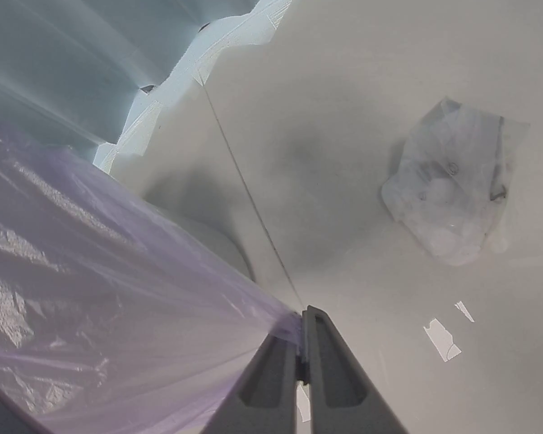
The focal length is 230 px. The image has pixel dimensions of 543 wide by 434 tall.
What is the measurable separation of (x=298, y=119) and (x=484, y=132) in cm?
20.1

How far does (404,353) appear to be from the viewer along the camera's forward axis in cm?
15.2

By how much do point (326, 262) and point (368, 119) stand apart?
0.15 metres

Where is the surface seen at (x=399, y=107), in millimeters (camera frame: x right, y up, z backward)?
(129, 111, -198)

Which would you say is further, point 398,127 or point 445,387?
point 398,127

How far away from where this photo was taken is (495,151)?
8.7 centimetres

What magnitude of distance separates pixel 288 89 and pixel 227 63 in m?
0.16

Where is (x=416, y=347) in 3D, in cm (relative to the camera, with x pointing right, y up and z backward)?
(10.9, -10.5, -14.9)

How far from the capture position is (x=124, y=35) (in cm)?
28.5

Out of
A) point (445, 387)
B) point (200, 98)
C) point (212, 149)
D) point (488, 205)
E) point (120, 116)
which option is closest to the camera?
point (488, 205)

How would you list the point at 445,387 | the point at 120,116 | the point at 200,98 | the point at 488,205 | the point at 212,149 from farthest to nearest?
the point at 120,116 → the point at 200,98 → the point at 212,149 → the point at 445,387 → the point at 488,205

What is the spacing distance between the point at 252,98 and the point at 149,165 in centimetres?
21.5

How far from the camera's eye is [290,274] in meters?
0.22

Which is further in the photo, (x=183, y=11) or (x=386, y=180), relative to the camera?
(x=183, y=11)

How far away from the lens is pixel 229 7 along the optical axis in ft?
1.08

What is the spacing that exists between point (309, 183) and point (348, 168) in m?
0.04

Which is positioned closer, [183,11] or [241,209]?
[241,209]

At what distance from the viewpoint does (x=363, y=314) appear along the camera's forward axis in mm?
176

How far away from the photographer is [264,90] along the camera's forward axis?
0.29 metres

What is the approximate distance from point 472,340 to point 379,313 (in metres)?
0.08

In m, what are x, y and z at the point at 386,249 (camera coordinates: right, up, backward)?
(0.095, -0.029, -0.180)

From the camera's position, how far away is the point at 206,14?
0.35m

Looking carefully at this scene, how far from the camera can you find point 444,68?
178mm
